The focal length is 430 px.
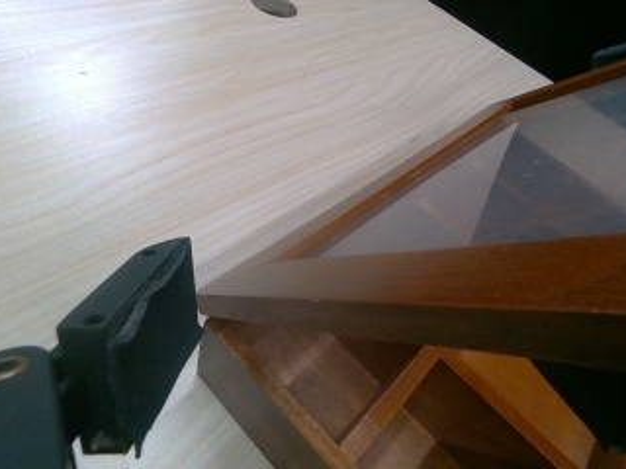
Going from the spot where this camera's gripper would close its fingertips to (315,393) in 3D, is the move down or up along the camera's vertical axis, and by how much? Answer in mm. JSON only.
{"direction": "down", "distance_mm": 67}

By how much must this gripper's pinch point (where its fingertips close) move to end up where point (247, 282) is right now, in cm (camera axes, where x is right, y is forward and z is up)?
(-3.0, 2.0, -0.7)

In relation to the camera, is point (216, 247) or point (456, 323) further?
point (216, 247)

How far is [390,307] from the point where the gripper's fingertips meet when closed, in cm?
4.1

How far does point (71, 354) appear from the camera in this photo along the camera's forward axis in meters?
0.065

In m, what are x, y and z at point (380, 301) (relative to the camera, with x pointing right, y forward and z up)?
(0.012, 0.074, -0.012)

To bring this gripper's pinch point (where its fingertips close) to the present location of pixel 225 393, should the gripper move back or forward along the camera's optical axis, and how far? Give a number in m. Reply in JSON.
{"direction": "forward", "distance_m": 0.061}

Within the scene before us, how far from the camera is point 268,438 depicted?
6.35 inches

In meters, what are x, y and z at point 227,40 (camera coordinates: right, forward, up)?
(-0.076, 0.375, 0.173)

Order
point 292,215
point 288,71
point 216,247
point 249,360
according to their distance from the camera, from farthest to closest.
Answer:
point 288,71 → point 292,215 → point 216,247 → point 249,360

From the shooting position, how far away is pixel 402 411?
0.202 meters

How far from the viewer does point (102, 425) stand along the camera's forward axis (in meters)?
0.065

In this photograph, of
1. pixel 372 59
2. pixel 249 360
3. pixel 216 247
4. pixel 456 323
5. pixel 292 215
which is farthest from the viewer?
pixel 372 59

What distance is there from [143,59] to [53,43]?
0.204 feet

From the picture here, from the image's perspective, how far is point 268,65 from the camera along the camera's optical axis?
368mm

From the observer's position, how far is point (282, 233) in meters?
0.255

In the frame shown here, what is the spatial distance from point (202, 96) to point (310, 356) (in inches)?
8.35

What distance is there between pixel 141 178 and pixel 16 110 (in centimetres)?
9.2

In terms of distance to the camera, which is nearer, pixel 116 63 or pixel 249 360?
pixel 249 360

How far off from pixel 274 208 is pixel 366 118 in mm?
141

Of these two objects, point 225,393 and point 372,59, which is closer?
point 225,393

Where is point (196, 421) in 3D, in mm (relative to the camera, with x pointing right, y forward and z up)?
(-50, 180, -80)

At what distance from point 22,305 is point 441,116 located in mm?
354

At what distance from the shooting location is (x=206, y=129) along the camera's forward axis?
295 millimetres

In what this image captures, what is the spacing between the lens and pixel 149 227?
23.3 centimetres

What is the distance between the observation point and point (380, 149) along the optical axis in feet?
1.102

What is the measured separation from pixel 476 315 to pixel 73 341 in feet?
0.199
